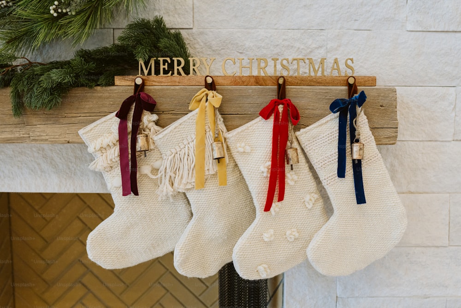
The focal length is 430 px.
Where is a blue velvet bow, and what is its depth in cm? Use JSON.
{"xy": [341, 140], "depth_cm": 121.4}
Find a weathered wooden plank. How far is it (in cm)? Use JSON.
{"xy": [244, 79], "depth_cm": 123.9}
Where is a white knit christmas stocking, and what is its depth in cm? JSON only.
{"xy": [203, 201], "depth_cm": 125.0}
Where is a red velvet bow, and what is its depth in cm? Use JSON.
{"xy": [279, 145], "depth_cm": 121.1}
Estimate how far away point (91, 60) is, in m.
1.280
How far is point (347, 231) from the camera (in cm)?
125.2
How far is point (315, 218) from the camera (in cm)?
126.9
